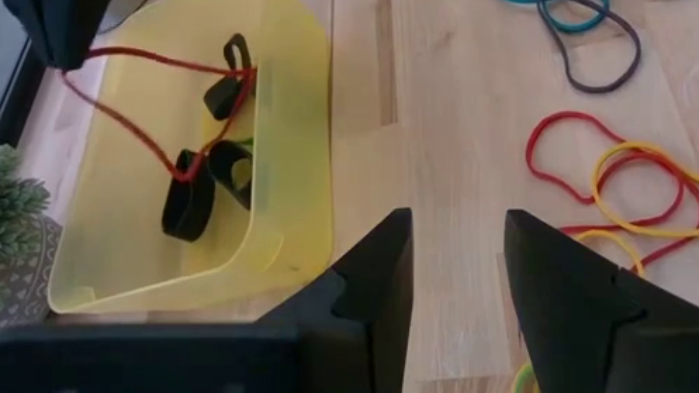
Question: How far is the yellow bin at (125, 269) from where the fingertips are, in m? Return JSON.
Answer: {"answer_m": 0.225}

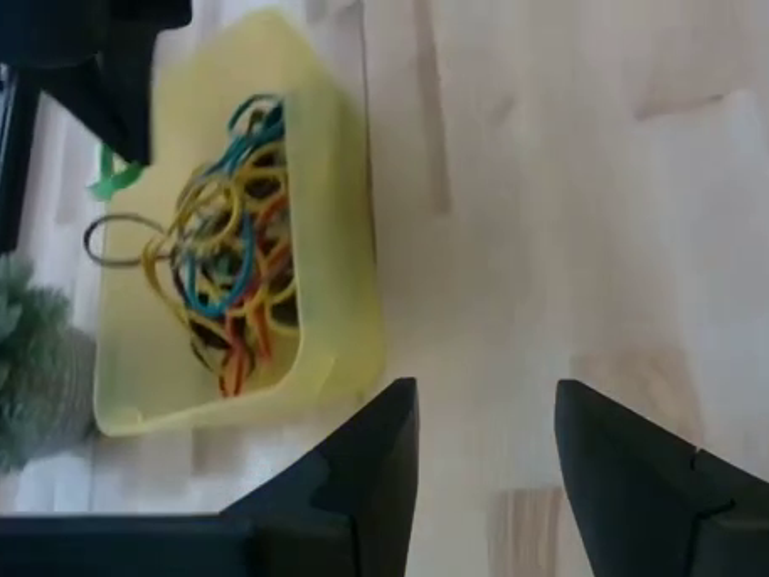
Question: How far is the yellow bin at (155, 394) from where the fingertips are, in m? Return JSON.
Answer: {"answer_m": 0.220}

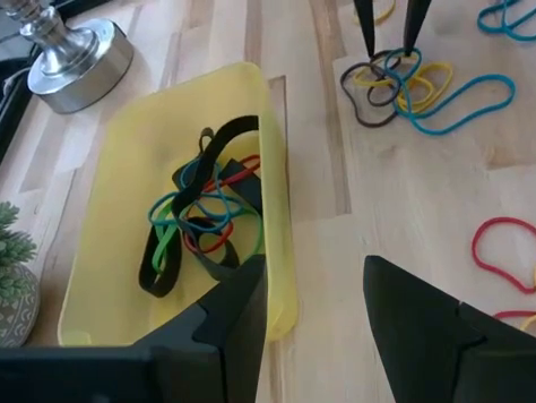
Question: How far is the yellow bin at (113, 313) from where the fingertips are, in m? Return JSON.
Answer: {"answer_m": 0.178}

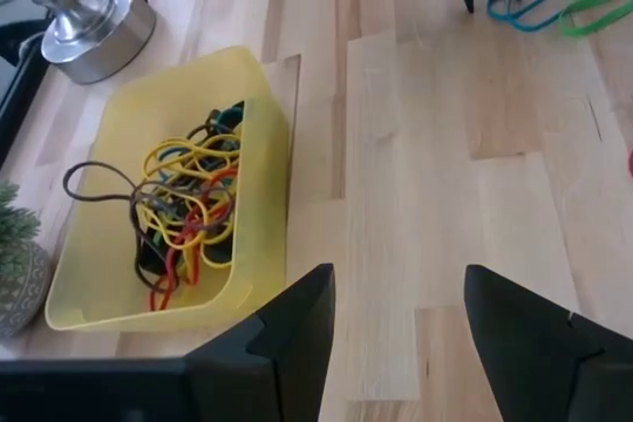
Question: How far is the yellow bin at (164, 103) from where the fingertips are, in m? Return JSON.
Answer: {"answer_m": 0.284}

